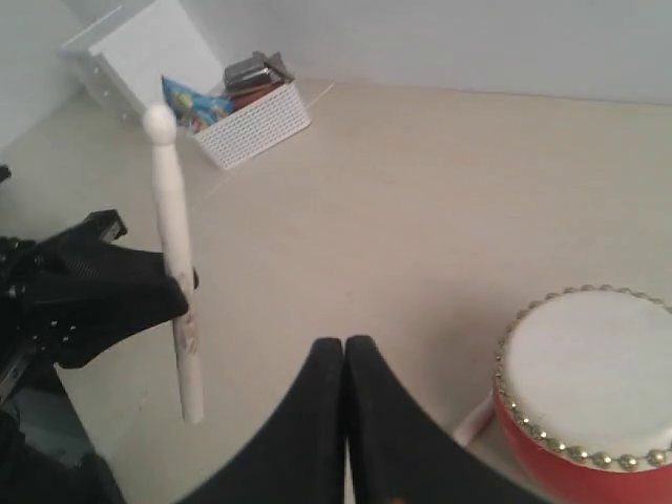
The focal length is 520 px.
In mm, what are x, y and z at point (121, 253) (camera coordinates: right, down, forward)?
(-123, 13, 299)

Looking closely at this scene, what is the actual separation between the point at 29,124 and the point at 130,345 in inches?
56.24

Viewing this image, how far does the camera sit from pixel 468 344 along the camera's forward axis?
19.36 inches

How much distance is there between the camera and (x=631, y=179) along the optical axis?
1.833 feet

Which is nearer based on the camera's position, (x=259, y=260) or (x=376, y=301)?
(x=376, y=301)

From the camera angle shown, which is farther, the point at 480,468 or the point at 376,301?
the point at 376,301

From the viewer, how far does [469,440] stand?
0.425 metres

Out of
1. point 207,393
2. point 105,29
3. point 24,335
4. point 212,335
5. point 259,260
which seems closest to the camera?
point 24,335

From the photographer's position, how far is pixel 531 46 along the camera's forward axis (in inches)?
26.43

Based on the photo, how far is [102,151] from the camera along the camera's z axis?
1.345 meters

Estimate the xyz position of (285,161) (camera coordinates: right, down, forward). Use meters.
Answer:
(-0.088, -0.125, 0.918)

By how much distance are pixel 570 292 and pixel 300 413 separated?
33.1 centimetres

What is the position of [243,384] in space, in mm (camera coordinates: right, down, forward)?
(-101, 169, 572)

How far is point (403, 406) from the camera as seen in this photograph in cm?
8.5

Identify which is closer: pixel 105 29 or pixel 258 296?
pixel 258 296

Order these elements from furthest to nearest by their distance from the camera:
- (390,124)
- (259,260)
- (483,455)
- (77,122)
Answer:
(77,122), (390,124), (259,260), (483,455)

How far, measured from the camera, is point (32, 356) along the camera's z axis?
0.914 ft

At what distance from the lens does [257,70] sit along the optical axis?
0.991 metres

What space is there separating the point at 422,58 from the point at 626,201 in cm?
41.5

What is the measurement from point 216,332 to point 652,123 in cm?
57.9

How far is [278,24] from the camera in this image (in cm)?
105.2

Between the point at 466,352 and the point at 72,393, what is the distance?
0.521 meters

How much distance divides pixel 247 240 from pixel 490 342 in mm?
417
